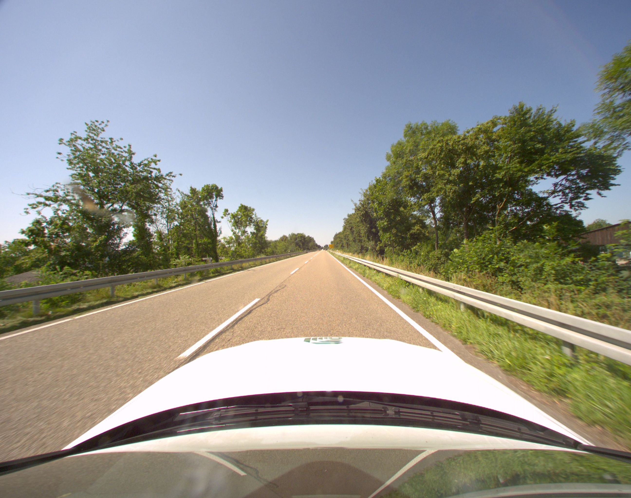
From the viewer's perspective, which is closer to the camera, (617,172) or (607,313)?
(607,313)

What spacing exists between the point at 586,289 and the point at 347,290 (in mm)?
6144

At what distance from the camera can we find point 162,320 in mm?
5255

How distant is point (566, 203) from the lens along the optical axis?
1025 centimetres

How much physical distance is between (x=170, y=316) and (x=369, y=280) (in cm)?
830

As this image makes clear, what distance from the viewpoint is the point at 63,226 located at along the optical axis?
454 inches

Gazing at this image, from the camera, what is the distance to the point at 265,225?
5751 centimetres

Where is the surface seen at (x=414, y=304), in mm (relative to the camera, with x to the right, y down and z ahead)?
(2338, 1396, 5857)

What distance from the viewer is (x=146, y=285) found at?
9.38 meters

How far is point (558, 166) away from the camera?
28.9 ft

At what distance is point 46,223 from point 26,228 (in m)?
0.80

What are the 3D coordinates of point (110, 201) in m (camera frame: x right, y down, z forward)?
(-12.64, -2.73, 14.22)

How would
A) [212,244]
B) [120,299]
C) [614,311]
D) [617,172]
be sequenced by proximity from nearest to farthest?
[614,311]
[120,299]
[617,172]
[212,244]

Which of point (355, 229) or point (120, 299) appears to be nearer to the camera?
point (120, 299)

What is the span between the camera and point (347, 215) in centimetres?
6715

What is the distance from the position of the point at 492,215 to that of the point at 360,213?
1810 centimetres

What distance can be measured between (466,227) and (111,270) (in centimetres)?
2152

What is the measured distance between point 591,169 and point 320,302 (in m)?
11.4

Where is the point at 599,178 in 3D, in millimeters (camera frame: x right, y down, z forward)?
(10934, -2677, 9241)

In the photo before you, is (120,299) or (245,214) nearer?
(120,299)

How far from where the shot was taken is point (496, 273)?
758 cm

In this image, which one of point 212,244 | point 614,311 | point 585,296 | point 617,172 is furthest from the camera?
point 212,244

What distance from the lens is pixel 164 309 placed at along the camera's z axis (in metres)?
6.20
